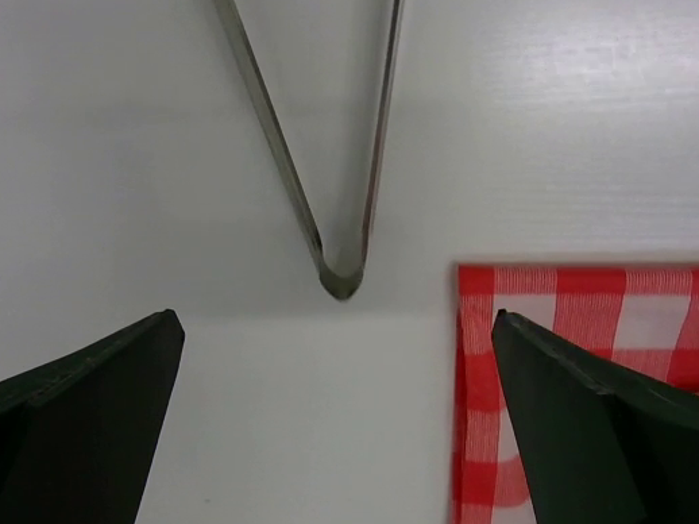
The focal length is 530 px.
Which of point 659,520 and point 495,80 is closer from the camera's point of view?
point 659,520

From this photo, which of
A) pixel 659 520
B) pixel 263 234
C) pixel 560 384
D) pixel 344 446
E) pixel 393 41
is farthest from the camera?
pixel 344 446

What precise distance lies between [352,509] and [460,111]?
0.235 meters

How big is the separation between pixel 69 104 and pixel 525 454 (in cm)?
24.4

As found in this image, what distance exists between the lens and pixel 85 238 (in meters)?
0.272

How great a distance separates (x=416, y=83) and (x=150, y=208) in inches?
5.55

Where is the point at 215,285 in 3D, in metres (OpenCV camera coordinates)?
(-0.069, 0.012, 0.272)

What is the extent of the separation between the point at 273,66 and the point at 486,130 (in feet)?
0.317

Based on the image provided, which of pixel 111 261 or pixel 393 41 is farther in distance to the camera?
pixel 111 261

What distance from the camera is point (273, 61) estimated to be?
9.00 inches

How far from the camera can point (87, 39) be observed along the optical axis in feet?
0.773

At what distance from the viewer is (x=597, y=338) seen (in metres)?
0.248

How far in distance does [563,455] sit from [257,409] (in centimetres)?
22.3

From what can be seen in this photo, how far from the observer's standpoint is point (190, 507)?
33.2cm

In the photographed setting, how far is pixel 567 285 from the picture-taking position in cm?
23.8

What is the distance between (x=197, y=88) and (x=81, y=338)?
0.156 metres

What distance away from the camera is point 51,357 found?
0.995 ft

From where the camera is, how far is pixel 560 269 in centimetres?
24.0

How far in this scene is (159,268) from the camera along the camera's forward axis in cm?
27.3

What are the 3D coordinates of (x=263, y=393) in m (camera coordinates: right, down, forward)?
(-0.047, 0.072, 0.293)

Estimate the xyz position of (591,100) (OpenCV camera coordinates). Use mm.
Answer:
(101, -67, 217)

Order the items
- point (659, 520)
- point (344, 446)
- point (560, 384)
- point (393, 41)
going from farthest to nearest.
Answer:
point (344, 446), point (393, 41), point (560, 384), point (659, 520)
